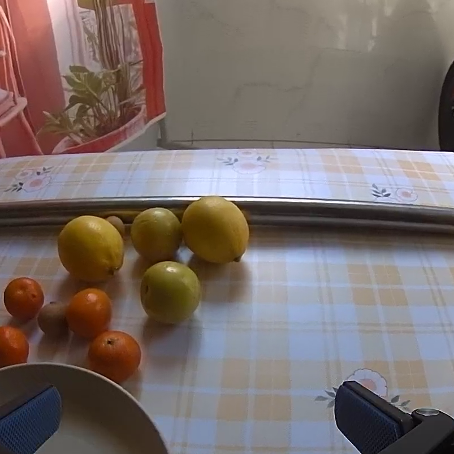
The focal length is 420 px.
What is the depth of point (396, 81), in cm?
123.5
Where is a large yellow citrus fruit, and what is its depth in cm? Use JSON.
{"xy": [90, 245], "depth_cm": 33.9}
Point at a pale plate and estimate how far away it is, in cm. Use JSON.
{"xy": [108, 451], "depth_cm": 25.5}
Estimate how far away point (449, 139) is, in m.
1.101
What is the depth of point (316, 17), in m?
1.125
